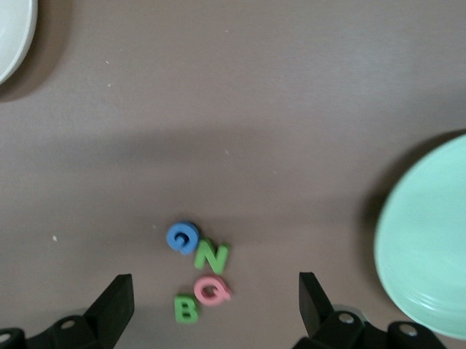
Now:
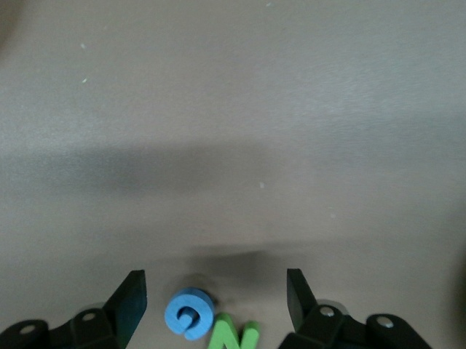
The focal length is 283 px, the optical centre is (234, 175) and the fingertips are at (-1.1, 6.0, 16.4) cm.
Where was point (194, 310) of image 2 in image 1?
[185, 235]
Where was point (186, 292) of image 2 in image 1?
[180, 223]
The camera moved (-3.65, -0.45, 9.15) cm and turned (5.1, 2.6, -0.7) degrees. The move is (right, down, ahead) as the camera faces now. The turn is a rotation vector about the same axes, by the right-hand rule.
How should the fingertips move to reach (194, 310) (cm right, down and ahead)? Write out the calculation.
In image 1: (185, 235)
Lens distortion: small
Corrected for the turn = (185, 235) rotated by (-5.1, -2.6, 0.7) degrees = (169, 262)
Disparity in y = 262 - 310 = -48 px
Pixels from centre = 262 - 175 = 87 px
Depth = (focal length * move down - pixels from centre * move ahead) / disparity = (283 * (-0.45) - 87 * 9.15) / (-48) = (-127.35 - 796.05) / (-48) = -923.4 / (-48) = 19.2 cm
Right of the camera = (x - centre x) * depth / focal length = (194 - 234) * 19.2 / 283 = -2.7 cm
Down from the camera = (y - centre y) * depth / focal length = (310 - 175) * 19.2 / 283 = 9.2 cm
From the fingertips = (right, down, depth) - fingertips = (-2.7, 9.2, 19.2) - (-1.1, 6.0, 16.4) = (-1.6, 3.2, 2.8) cm
Would the fingertips close on that exact spot? no
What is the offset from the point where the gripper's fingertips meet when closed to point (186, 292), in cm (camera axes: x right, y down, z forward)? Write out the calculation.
In image 1: (180, 223)
Lens distortion: small
Corrected for the turn = (180, 223) rotated by (-5.1, -2.6, 0.7) degrees = (165, 249)
Disparity in y = 249 - 292 = -43 px
Pixels from centre = 249 - 175 = 74 px
Depth = (focal length * move down - pixels from centre * move ahead) / disparity = (283 * (-0.45) - 74 * 9.15) / (-43) = (-127.35 - 677.1) / (-43) = -804.45 / (-43) = 18.7 cm
Right of the camera = (x - centre x) * depth / focal length = (186 - 234) * 18.7 / 283 = -3.2 cm
Down from the camera = (y - centre y) * depth / focal length = (292 - 175) * 18.7 / 283 = 7.7 cm
From the fingertips = (right, down, depth) - fingertips = (-3.2, 7.7, 18.7) - (-1.1, 6.0, 16.4) = (-2.1, 1.7, 2.3) cm
Would the fingertips close on that exact spot? no
